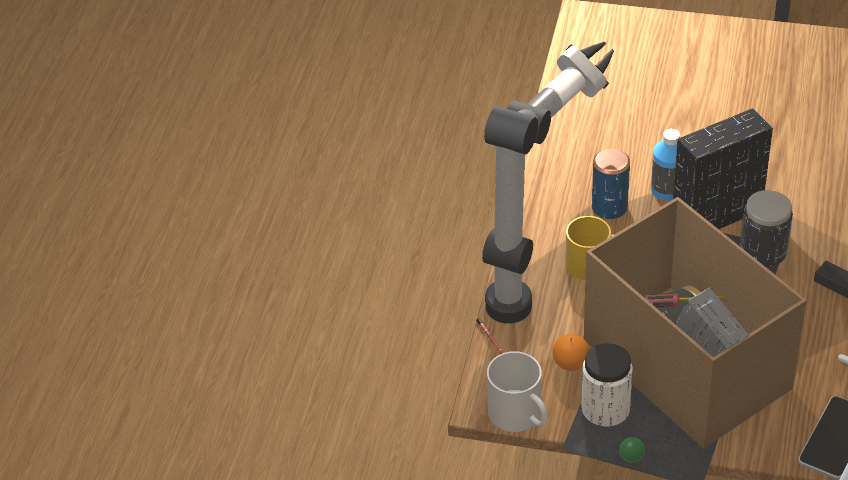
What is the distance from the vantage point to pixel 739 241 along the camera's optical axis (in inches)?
128.82

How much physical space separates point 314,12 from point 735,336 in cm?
257.1

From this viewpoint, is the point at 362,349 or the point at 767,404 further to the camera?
the point at 362,349

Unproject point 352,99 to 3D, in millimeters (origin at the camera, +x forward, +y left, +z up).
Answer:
(4873, 191, 376)

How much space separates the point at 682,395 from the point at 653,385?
77mm

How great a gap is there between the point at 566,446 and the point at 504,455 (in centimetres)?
106.8

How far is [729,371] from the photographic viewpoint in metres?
2.850

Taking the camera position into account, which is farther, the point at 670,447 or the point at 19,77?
the point at 19,77

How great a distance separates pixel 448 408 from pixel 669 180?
102.4 cm

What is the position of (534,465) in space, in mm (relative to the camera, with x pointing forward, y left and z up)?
(4004, -243, -495)

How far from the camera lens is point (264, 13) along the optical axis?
5144mm

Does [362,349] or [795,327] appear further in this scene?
[362,349]

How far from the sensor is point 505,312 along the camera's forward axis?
313.7 centimetres

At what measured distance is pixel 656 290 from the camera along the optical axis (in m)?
3.172

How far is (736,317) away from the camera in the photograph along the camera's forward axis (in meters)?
3.062

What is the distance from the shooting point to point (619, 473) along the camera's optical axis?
13.053 feet

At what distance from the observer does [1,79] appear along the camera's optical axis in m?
4.994
